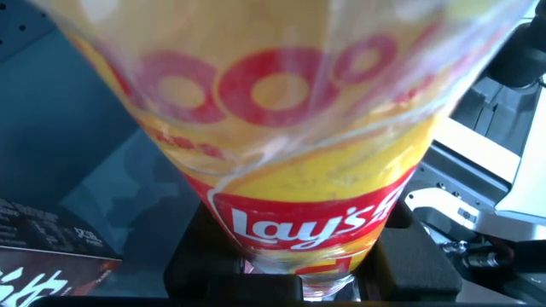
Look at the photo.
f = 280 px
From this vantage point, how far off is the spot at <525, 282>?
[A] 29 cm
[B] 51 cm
A
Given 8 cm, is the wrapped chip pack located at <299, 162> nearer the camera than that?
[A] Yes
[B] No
A
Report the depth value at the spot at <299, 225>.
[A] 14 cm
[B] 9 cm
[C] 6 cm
C
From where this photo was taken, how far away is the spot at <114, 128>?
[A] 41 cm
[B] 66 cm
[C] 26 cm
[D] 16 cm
C
